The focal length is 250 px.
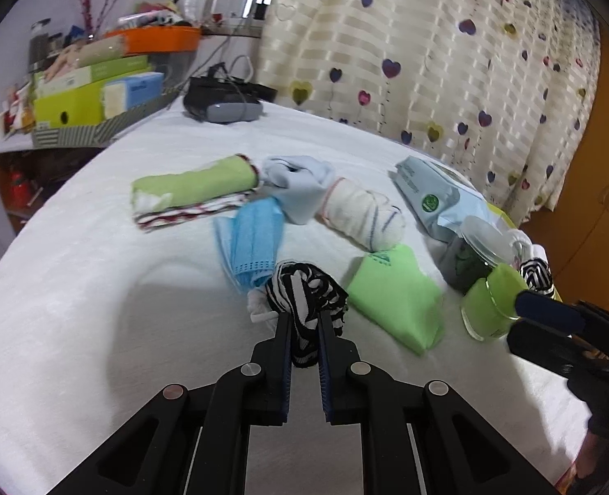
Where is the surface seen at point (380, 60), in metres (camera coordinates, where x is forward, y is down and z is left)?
(0.588, -0.568, -0.231)

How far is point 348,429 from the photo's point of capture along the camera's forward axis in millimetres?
111

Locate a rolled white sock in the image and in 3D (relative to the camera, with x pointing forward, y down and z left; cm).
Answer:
(364, 217), at (20.6, -2.5, -5.0)

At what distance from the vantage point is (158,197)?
0.533 ft

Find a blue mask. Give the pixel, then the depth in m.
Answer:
[249, 242], 0.166 m

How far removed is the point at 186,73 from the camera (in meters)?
0.60

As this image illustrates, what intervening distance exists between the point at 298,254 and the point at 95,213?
7.52 inches

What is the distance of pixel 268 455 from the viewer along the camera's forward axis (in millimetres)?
92

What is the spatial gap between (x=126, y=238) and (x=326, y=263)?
0.16 metres

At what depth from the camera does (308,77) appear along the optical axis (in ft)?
1.91

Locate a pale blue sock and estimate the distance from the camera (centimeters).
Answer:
(297, 184), 17.6 centimeters

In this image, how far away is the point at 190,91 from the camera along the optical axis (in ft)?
1.13

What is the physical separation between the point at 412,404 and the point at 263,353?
0.06 m

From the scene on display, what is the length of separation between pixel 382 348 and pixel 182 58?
0.84 meters

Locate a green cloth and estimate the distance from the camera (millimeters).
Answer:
[396,298], 172 millimeters

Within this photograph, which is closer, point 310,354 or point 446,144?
point 310,354

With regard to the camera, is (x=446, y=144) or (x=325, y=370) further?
(x=446, y=144)

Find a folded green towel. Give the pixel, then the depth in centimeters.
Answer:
(191,184), 17.9 centimeters

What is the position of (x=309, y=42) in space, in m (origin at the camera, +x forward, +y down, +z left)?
(0.518, -0.553, -0.014)

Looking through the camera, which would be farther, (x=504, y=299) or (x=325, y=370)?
(x=504, y=299)

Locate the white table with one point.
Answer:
(76,303)

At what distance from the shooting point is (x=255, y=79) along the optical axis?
532mm

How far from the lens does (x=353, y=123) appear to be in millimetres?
711
